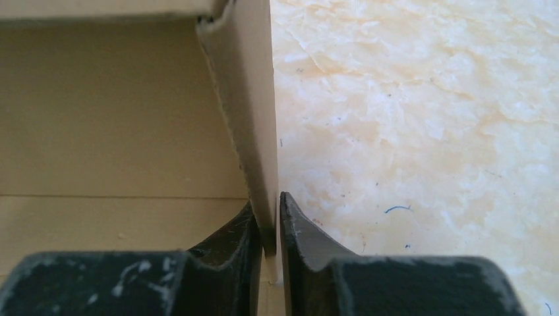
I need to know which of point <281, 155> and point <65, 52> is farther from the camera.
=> point <281, 155>
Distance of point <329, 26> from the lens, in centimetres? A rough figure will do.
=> 31 centimetres
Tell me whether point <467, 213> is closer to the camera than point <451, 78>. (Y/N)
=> Y
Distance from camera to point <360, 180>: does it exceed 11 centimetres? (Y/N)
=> Y
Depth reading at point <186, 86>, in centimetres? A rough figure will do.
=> 13 centimetres
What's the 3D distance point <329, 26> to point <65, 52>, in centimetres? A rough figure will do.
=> 26 centimetres
